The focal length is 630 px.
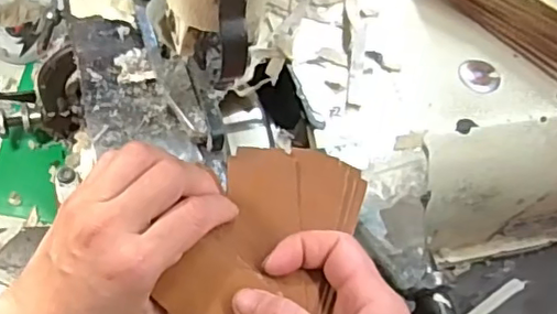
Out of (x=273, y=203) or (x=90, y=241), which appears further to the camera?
(x=273, y=203)

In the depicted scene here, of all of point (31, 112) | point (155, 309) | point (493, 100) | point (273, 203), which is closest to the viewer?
point (155, 309)

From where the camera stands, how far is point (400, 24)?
427 millimetres

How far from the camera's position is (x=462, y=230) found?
18.06 inches

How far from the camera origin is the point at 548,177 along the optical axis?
430 millimetres

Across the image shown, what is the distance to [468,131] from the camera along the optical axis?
39.7cm

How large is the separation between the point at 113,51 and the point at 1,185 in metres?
0.17

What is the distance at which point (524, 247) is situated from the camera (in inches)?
20.02

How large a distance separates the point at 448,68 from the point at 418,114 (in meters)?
0.04

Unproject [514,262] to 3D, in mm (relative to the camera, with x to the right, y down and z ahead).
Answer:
(169, 78, 512)

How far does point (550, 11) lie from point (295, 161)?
176 mm

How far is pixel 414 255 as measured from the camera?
0.40 meters

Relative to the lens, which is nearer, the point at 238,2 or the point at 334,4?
the point at 238,2

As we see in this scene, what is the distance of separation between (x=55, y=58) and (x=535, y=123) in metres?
0.30

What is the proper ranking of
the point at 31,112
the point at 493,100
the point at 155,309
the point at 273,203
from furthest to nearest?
the point at 31,112
the point at 493,100
the point at 273,203
the point at 155,309

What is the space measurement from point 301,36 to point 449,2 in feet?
0.35

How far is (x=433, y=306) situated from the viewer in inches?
17.07

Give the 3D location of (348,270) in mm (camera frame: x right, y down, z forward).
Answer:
(32, 54, 315)

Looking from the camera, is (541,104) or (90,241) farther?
(541,104)

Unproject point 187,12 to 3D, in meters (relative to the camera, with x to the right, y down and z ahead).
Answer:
(-0.043, -0.069, 0.298)

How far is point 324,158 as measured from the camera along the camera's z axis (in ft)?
1.22

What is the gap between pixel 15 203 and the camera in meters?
0.46

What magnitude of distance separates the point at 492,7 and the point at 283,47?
13.2 cm
